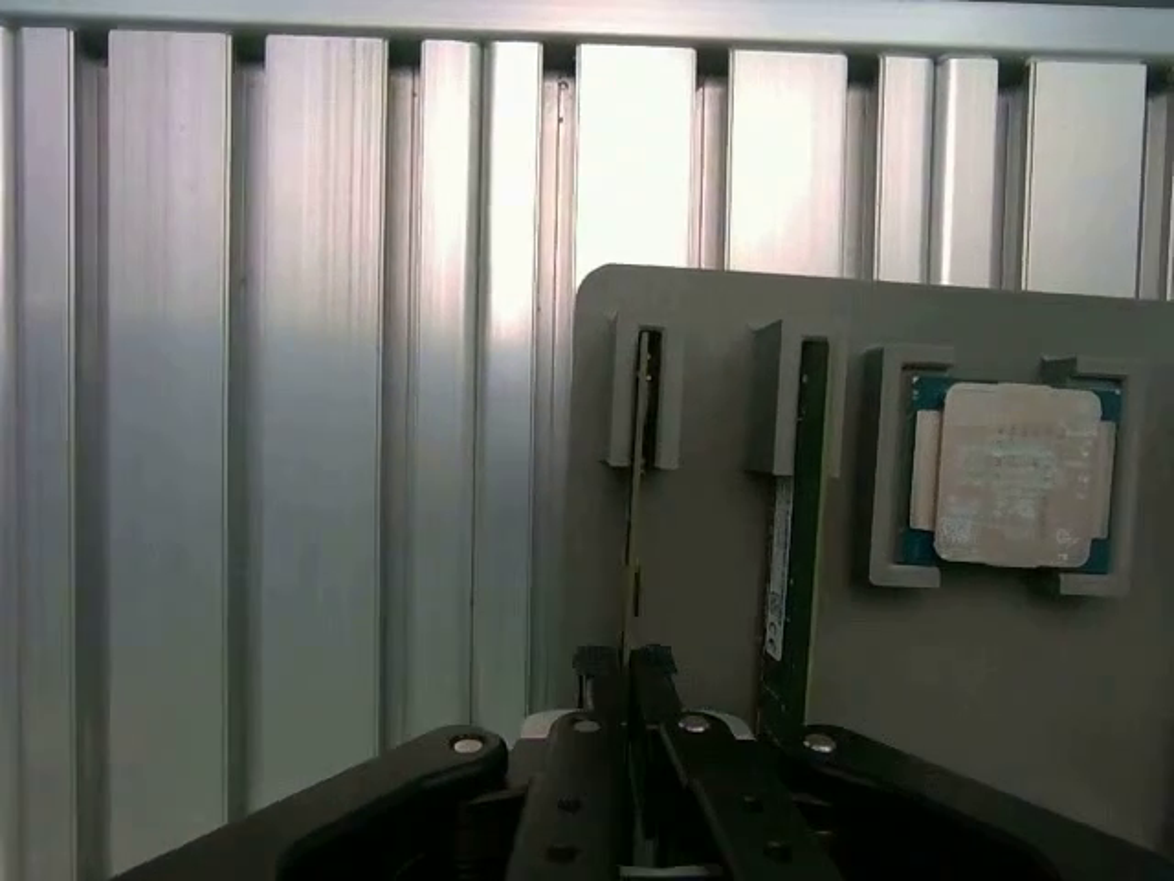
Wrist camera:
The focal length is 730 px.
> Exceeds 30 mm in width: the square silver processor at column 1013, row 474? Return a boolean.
True
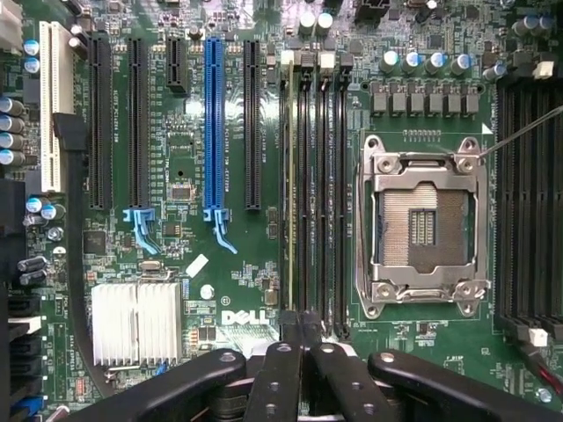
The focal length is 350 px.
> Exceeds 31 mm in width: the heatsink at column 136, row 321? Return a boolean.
True
